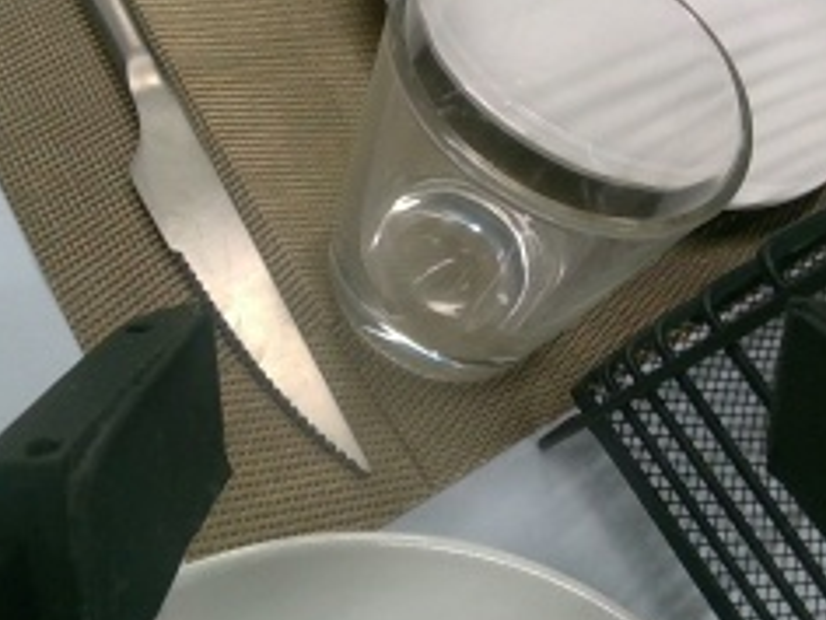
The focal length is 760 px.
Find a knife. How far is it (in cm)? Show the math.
Location: (208, 229)
Opposite edges: (144, 198), (212, 162)
Size in pixels = sqrt((212 - 144)^2 + (198 - 162)^2) = 77 px
Real size ≈ 2.0 cm
Distance = focal length * real size / size in pixels = 760 * 2.0 / 77 = 19.7 cm
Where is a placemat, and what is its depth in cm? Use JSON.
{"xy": [260, 103], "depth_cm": 22.0}
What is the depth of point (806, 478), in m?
0.091
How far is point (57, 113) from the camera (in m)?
0.198
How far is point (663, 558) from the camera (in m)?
0.193
